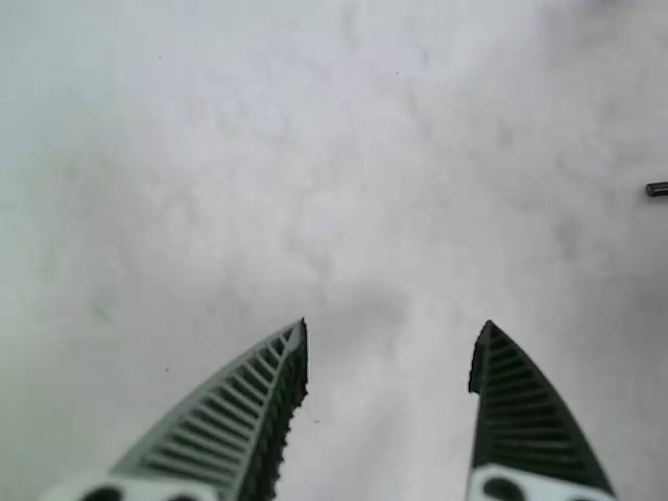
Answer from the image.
(1) Can you tell how far point (x=312, y=137) is from the camera?
Options: 6.1 inches | 9.8 inches
Solution: 6.1 inches
(2) Can you tell how far the matte white table located at (x=312, y=158) is from the camera?
Options: 6.1 inches | 3.3 inches | 11.1 inches | 1.8 inches
Solution: 6.1 inches
(3) Can you tell how far point (x=309, y=22) is from the camera?
Options: 6.2 inches | 25.3 inches | 51.1 inches | 12.5 inches
Solution: 6.2 inches
(4) Can you tell how far point (x=291, y=288) is from the camera?
Options: 27.4 inches | 12.9 inches | 6.0 inches
Solution: 6.0 inches
(5) Can you tell how far point (x=24, y=366) is from the camera?
Options: 6.5 inches | 11.7 inches
Solution: 6.5 inches
(6) Can you tell how far point (x=227, y=383) is from the camera?
Options: 4.0 inches | 8.2 inches
Solution: 4.0 inches
(7) Looking at this photo, what's the depth of point (x=147, y=246)?
Options: 6.3 inches | 3.6 inches
Solution: 6.3 inches
(8) Report the depth value at point (x=377, y=64).
Options: 6.0 inches | 3.5 inches
Solution: 6.0 inches
